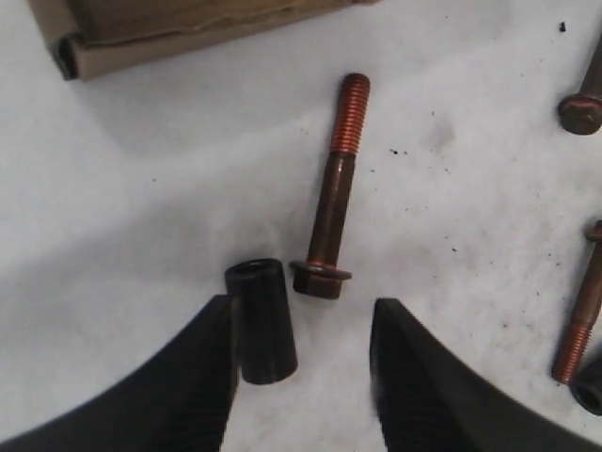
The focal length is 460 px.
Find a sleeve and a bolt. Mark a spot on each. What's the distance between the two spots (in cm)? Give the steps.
Sleeve: pixel (261, 321), depth ≈ 13.4 cm
Bolt: pixel (331, 193), depth ≈ 14.8 cm
Gap in the image plane ≈ 4.3 cm
Depth gap = 14.8 - 13.4 = 1.4 cm
Total distance = sqrt(gap in the image plane^2 + depth gap^2) = sqrt(4.3^2 + 1.4^2) = 4.5 cm
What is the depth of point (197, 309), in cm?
14.0
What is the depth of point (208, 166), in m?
0.139
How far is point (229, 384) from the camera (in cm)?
10.7
